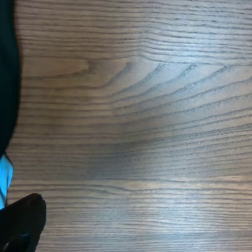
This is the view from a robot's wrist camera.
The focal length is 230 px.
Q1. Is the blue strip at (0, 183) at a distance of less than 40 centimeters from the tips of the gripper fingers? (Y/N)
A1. Y

